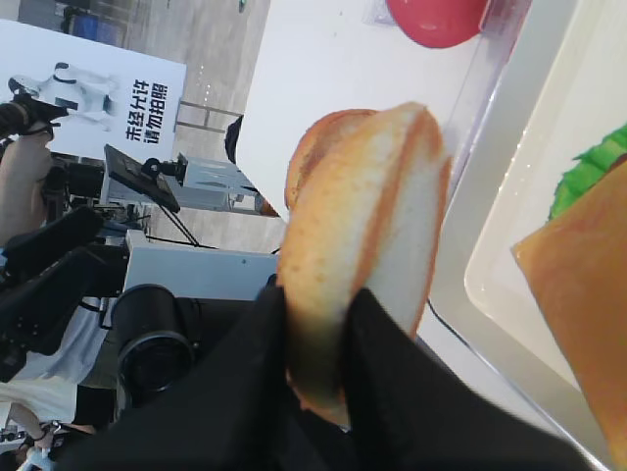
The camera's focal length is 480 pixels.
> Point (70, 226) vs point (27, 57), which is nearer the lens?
Looks like point (70, 226).
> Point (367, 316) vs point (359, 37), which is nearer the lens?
Looks like point (367, 316).
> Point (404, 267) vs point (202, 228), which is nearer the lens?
Looks like point (404, 267).
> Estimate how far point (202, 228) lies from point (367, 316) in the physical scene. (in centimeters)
Roughly 367 cm.
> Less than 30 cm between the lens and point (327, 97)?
no
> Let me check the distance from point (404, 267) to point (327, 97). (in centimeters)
They're about 37 cm apart.
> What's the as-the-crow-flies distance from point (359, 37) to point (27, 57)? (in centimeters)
~228 cm
